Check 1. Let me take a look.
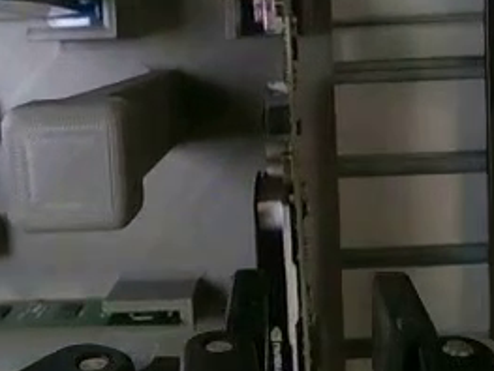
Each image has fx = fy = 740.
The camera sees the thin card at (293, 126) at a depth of 22.4 cm.
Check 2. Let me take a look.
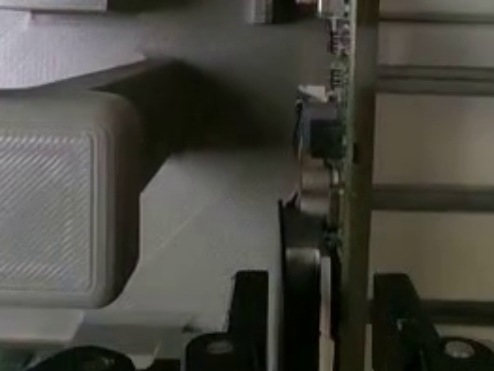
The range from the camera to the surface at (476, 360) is 10.9 cm.
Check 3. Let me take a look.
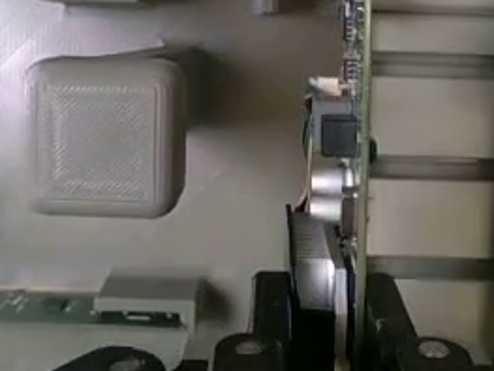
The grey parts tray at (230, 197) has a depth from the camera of 28.0 cm.
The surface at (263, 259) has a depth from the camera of 28.5 cm.
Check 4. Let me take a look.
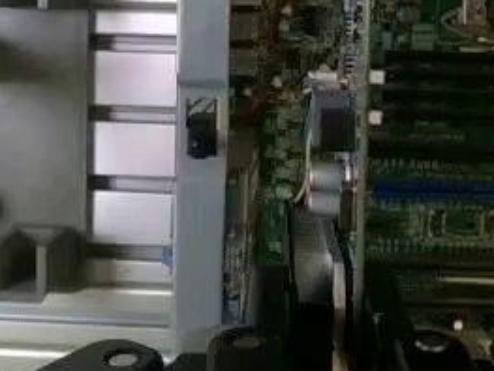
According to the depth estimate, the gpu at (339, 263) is 14.5 cm from the camera.
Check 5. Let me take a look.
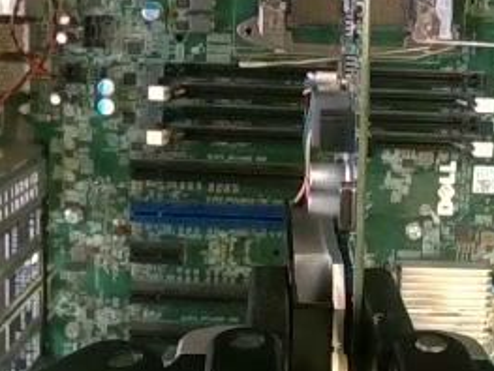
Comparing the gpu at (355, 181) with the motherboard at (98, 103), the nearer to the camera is the gpu.
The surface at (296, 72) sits 33.9 cm from the camera.
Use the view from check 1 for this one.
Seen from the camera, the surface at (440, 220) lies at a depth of 31.2 cm.
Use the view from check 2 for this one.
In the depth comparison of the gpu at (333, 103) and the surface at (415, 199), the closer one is the gpu at (333, 103).
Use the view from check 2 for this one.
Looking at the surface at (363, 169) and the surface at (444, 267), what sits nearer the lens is the surface at (363, 169).
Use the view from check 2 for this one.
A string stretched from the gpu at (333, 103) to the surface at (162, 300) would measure 10.6 cm.
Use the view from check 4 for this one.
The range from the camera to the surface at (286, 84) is 38.0 cm.
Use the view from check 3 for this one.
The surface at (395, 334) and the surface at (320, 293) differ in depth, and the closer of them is the surface at (395, 334).
